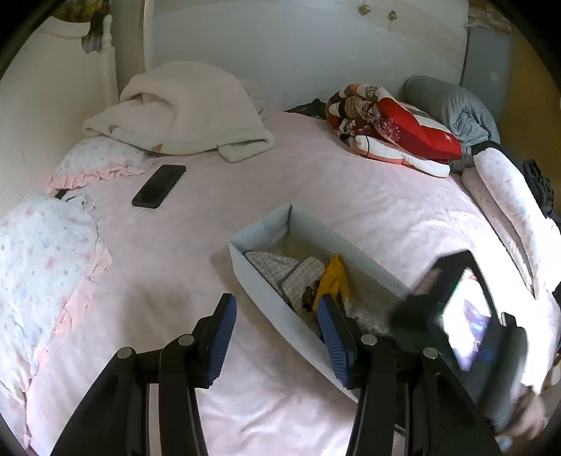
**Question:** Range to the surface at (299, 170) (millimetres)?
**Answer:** 537mm.

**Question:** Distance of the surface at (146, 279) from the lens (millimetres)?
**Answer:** 297mm.

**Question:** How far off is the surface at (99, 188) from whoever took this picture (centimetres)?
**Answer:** 43.8cm.

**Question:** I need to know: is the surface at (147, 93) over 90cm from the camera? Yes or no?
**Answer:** No.

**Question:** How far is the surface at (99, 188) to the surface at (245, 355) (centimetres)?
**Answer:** 57.9cm.

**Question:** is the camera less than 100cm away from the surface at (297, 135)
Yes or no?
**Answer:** Yes.

